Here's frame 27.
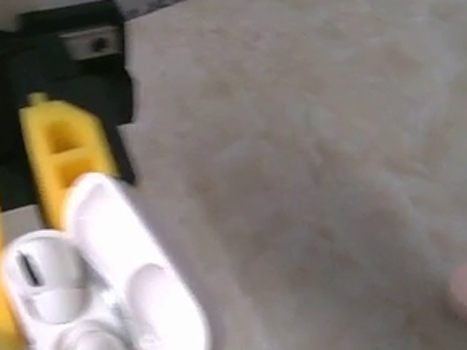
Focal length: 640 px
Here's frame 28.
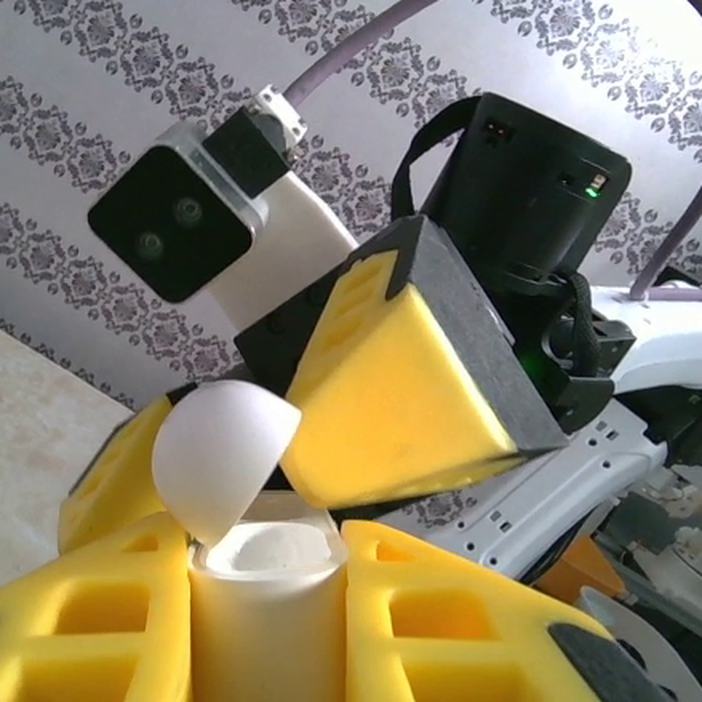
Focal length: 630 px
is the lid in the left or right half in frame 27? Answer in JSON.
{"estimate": "left"}
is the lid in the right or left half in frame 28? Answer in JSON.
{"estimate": "left"}
